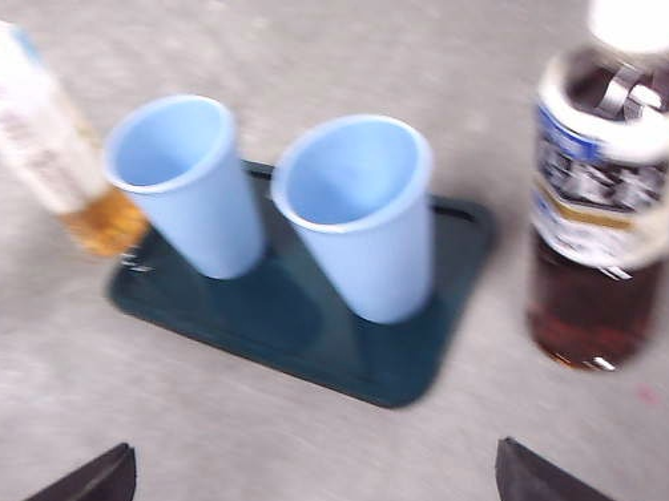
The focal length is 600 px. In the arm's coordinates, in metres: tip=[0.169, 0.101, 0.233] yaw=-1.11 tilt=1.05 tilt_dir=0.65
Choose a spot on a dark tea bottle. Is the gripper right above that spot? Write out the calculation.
Dark tea bottle: at (628, 102)
Where the gripper would land: below the image
Error right in the image ≈ 0.099 m
Error up in the image ≈ 0.132 m
Image right, in the arm's axes = (cos(yaw), sin(yaw)) = (cos(-1.11), sin(-1.11)) = (0.445, -0.896)
Image up, in the arm's axes = (-sin(yaw), cos(yaw)) = (0.896, 0.445)
Move = error right × image right + error up × image up = 0.099 × (0.445, -0.896) + 0.132 × (0.896, 0.445) = (0.162, -0.030) m
Target = tip + move = (0.169, 0.101) + (0.162, -0.030) = (0.331, 0.071) m
Length of the move = √(0.162² + (-0.030)²) = 0.165 m
Lined up (within 0.02 m)? 0.165 ≥ 0.02, so no
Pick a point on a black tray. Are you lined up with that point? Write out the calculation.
Black tray: at (279, 315)
Where the gripper would land: below the image
Error right in the image ≈ -0.089 m
Error up in the image ≈ 0.199 m
Image right, in the arm's axes = (cos(yaw), sin(yaw)) = (cos(-1.11), sin(-1.11)) = (0.445, -0.896)
Image up, in the arm's axes = (-sin(yaw), cos(yaw)) = (0.896, 0.445)
Move = error right × image right + error up × image up = -0.089 × (0.445, -0.896) + 0.199 × (0.896, 0.445) = (0.139, 0.168) m
Target = tip + move = (0.169, 0.101) + (0.139, 0.168) = (0.308, 0.269) m
Length of the move = √(0.139² + 0.168²) = 0.218 m
Lined up (within 0.02 m)? 0.218 ≥ 0.02, so no
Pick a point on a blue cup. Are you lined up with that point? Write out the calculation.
Blue cup: at (169, 153)
Where the gripper would land: below the image
Error right in the image ≈ -0.142 m
Error up in the image ≈ 0.288 m
Image right, in the arm's axes = (cos(yaw), sin(yaw)) = (cos(-1.11), sin(-1.11)) = (0.445, -0.896)
Image up, in the arm's axes = (-sin(yaw), cos(yaw)) = (0.896, 0.445)
Move = error right × image right + error up × image up = -0.142 × (0.445, -0.896) + 0.288 × (0.896, 0.445) = (0.195, 0.255) m
Target = tip + move = (0.169, 0.101) + (0.195, 0.255) = (0.364, 0.356) m
Length of the move = √(0.195² + 0.255²) = 0.321 m
Lined up (within 0.02 m)? 0.321 ≥ 0.02, so no
